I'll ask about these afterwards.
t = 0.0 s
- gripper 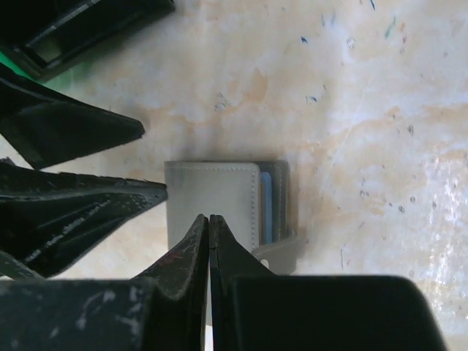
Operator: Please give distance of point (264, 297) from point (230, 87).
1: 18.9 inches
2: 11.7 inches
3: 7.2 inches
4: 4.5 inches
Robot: 3: 7.2 inches
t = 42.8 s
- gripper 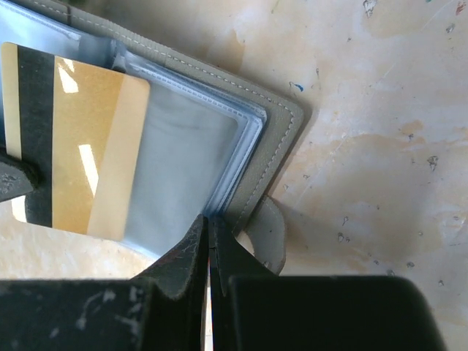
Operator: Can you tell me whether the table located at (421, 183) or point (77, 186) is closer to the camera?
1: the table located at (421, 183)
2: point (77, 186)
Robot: 1: the table located at (421, 183)
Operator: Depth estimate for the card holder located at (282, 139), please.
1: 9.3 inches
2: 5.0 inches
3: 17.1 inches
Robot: 2: 5.0 inches
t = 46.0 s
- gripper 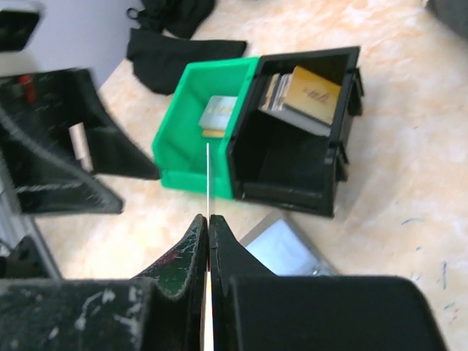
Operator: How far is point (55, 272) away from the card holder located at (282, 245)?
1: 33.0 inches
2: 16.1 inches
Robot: 2: 16.1 inches
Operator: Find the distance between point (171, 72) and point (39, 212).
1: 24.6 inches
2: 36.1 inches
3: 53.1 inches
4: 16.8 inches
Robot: 4: 16.8 inches
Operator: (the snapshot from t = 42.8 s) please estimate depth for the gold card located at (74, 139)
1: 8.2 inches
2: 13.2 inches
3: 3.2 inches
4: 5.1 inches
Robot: 4: 5.1 inches
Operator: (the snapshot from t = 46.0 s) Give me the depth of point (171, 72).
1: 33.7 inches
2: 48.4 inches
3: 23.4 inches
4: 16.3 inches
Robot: 3: 23.4 inches
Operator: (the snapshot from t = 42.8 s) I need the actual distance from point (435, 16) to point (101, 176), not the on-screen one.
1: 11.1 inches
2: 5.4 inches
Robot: 2: 5.4 inches
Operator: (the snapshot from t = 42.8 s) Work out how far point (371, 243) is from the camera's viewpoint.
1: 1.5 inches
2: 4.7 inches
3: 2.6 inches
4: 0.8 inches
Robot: 2: 4.7 inches
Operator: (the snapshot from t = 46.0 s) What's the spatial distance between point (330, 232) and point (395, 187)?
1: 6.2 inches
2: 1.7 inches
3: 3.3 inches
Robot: 3: 3.3 inches
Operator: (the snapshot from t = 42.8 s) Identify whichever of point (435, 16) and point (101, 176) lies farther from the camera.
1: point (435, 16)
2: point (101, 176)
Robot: 2: point (101, 176)
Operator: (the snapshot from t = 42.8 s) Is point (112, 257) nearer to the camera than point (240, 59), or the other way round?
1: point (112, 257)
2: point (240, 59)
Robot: 2: point (240, 59)
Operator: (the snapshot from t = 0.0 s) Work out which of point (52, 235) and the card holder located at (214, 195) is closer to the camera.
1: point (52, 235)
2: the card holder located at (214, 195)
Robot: 1: point (52, 235)
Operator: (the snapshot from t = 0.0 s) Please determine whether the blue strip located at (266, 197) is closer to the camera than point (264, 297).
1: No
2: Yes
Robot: 1: No
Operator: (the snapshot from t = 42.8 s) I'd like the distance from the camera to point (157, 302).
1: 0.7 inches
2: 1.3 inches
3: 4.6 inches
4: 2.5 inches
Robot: 2: 1.3 inches
